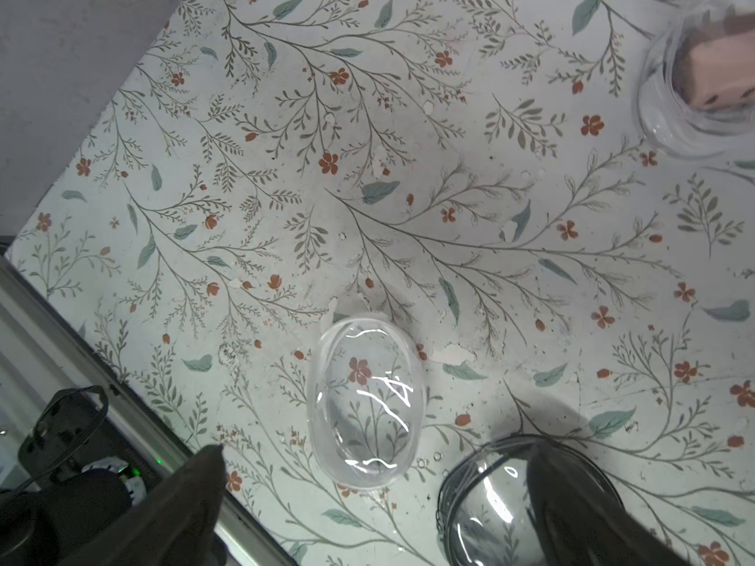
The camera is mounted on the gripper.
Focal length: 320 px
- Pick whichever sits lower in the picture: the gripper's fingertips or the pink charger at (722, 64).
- The gripper's fingertips.
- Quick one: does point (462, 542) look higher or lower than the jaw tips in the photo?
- Lower.
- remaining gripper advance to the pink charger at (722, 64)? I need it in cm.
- Around 17.6 centimeters.
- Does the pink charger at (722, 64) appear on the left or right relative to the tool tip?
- Right.
